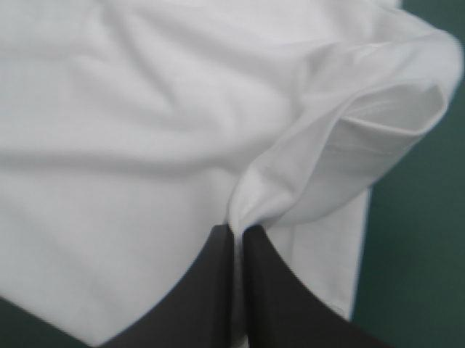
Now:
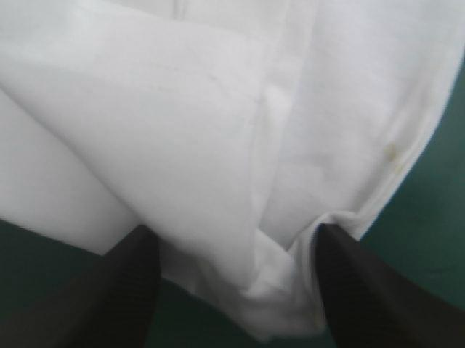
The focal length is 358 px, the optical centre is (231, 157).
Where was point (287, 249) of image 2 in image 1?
out of view
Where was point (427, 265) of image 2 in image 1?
out of view
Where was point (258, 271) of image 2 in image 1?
out of view
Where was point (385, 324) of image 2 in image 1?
on the gripper
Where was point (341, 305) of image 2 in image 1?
on the gripper
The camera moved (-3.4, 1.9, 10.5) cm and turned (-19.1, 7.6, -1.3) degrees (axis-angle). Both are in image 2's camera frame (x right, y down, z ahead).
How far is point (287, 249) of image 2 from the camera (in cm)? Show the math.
Same point in image 1: out of view, so can't triangulate
Depth by eye ≈ 12.2 cm
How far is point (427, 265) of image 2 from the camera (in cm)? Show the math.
Same point in image 1: out of view, so can't triangulate
Depth by eye ≈ 11.9 cm
